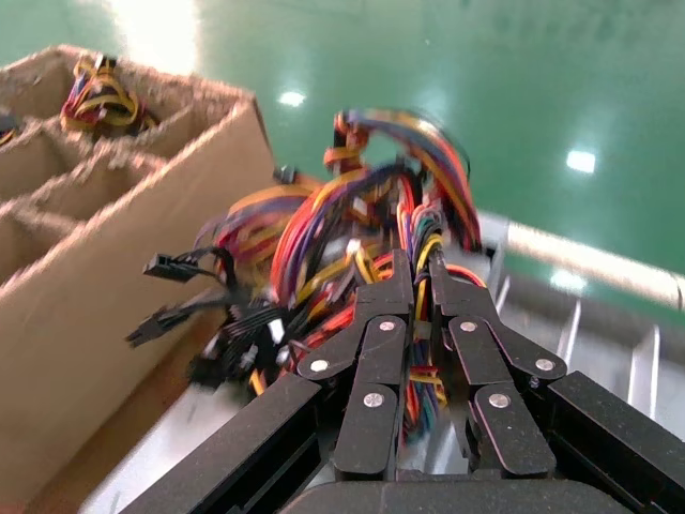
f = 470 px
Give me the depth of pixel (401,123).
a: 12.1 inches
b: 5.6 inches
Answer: a: 12.1 inches
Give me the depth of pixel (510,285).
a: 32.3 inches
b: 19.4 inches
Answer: b: 19.4 inches
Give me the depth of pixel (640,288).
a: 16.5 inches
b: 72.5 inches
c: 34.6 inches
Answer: a: 16.5 inches
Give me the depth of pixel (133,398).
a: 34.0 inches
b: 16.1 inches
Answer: b: 16.1 inches
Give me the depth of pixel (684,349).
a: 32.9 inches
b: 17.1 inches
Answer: b: 17.1 inches
